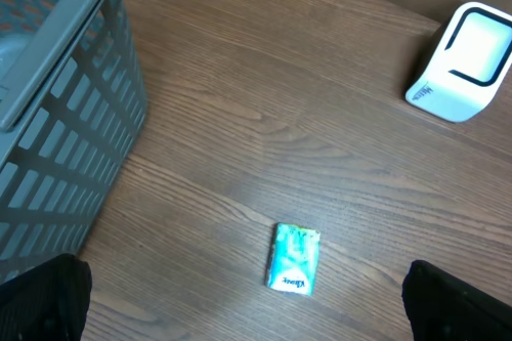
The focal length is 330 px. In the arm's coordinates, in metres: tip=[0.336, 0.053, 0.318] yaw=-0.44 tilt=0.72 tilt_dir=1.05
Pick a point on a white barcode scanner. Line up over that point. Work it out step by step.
White barcode scanner: at (453, 90)
Where the gripper would land: (224, 253)
Offset right in the picture ≈ 0.278 m
Offset up in the picture ≈ 0.197 m
Picture right, in the arm's axes = (cos(yaw), sin(yaw)) = (cos(-0.44), sin(-0.44)) = (0.905, -0.426)
Picture up, in the arm's axes = (-sin(yaw), cos(yaw)) = (0.426, 0.905)
Move = offset right * picture right + offset up * picture up = 0.278 * (0.905, -0.426) + 0.197 * (0.426, 0.905) = (0.336, 0.060) m
New position = tip + move = (0.336, 0.053) + (0.336, 0.060) = (0.672, 0.113) m
Distance to move = sqrt(0.336^2 + 0.060^2) = 0.341 m
Lined up before the move (within 0.02 m)? 0.341 >= 0.02, so no
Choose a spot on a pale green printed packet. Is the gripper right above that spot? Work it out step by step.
Pale green printed packet: at (296, 248)
Where the gripper would land: (224, 253)
Offset right in the picture ≈ 0.083 m
Offset up in the picture ≈ 0.007 m
Picture right, in the arm's axes = (cos(yaw), sin(yaw)) = (cos(-0.44), sin(-0.44)) = (0.905, -0.426)
Picture up, in the arm's axes = (-sin(yaw), cos(yaw)) = (0.426, 0.905)
Move = offset right * picture right + offset up * picture up = 0.083 * (0.905, -0.426) + 0.007 * (0.426, 0.905) = (0.078, -0.029) m
New position = tip + move = (0.336, 0.053) + (0.078, -0.029) = (0.414, 0.024) m
Distance to move = sqrt(0.078^2 + (-0.029)^2) = 0.083 m
Lined up (within 0.02 m)? 0.083 >= 0.02, so no
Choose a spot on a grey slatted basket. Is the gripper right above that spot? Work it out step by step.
Grey slatted basket: at (32, 99)
Where the gripper would land: (224, 253)
Offset right in the picture ≈ -0.100 m
Offset up in the picture ≈ 0.077 m
Picture right, in the arm's axes = (cos(yaw), sin(yaw)) = (cos(-0.44), sin(-0.44)) = (0.905, -0.426)
Picture up, in the arm's axes = (-sin(yaw), cos(yaw)) = (0.426, 0.905)
Move = offset right * picture right + offset up * picture up = -0.100 * (0.905, -0.426) + 0.077 * (0.426, 0.905) = (-0.058, 0.112) m
New position = tip + move = (0.336, 0.053) + (-0.058, 0.112) = (0.278, 0.165) m
Distance to move = sqrt((-0.058)^2 + 0.112^2) = 0.126 m
Lined up (within 0.02 m)? 0.126 >= 0.02, so no
